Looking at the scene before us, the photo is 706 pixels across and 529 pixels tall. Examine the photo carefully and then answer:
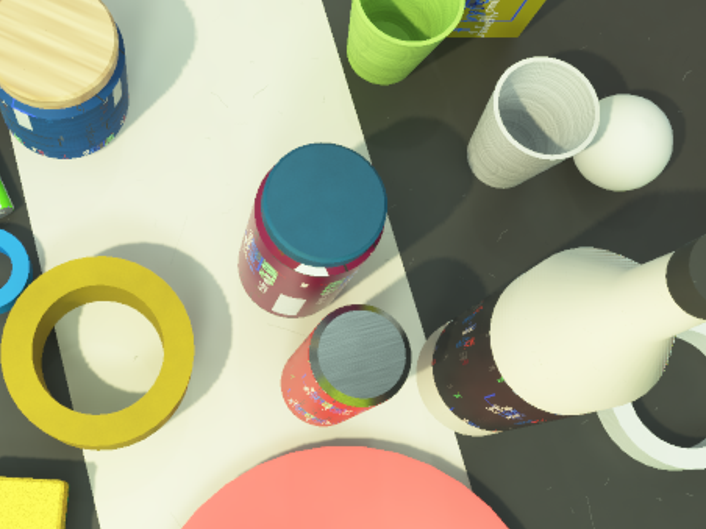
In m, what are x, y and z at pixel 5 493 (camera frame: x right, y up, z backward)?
(-0.196, -0.130, -0.551)

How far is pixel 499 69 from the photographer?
71.2 centimetres

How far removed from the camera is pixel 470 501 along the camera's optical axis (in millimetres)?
618

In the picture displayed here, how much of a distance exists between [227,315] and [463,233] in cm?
16.8

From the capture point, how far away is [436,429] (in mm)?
642

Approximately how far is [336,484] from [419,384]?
0.275 ft

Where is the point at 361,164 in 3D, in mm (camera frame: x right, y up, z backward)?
(4, 52, -518)

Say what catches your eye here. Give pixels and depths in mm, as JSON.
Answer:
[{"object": "bottle", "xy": [581, 333], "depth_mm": 439}, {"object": "can", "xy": [345, 365], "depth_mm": 504}, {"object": "ball", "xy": [627, 144], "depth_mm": 648}]

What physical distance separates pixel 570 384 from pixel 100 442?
26.3cm

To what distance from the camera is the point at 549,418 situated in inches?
20.57

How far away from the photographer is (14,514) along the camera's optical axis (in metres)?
0.549

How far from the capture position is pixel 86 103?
569mm

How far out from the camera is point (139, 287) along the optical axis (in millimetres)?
580

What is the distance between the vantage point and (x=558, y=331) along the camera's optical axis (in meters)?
0.448
